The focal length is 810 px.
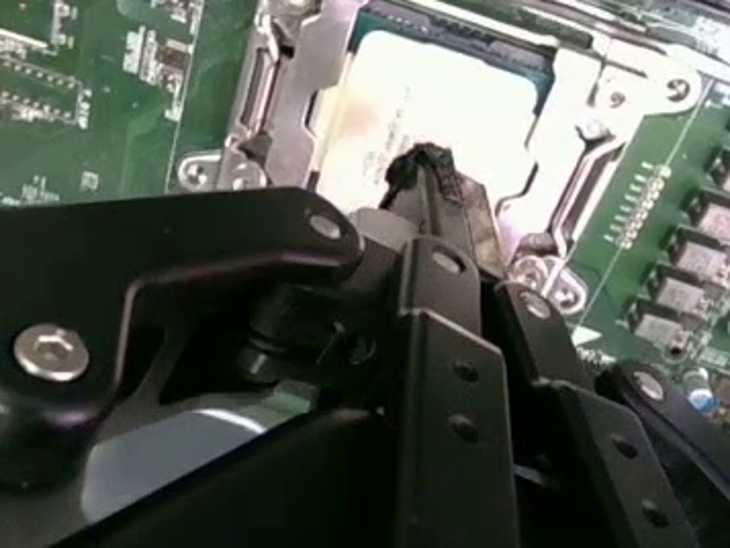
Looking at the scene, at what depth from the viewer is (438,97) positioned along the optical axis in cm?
17.0

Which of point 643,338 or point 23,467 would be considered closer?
point 23,467

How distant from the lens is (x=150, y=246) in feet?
0.309

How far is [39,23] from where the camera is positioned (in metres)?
0.181

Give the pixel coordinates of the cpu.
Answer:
[444, 99]

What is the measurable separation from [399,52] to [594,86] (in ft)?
0.135

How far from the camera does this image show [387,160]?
0.586ft

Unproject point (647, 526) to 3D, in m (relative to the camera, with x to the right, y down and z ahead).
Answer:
(0.029, 0.026, 0.083)

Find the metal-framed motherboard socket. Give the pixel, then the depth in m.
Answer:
[283,37], 0.173 m

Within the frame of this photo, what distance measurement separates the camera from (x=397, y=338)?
0.329 ft

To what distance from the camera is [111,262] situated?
89 millimetres

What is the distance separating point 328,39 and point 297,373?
83 millimetres

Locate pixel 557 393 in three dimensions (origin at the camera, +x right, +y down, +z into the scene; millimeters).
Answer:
(24, 15, 103)

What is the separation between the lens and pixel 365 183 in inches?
7.19

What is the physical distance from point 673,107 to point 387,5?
0.213 ft

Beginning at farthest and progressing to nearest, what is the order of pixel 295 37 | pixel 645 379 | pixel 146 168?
1. pixel 146 168
2. pixel 295 37
3. pixel 645 379

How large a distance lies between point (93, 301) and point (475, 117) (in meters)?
0.109

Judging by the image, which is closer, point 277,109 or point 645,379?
point 645,379

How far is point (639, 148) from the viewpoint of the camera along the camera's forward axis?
17.9 centimetres
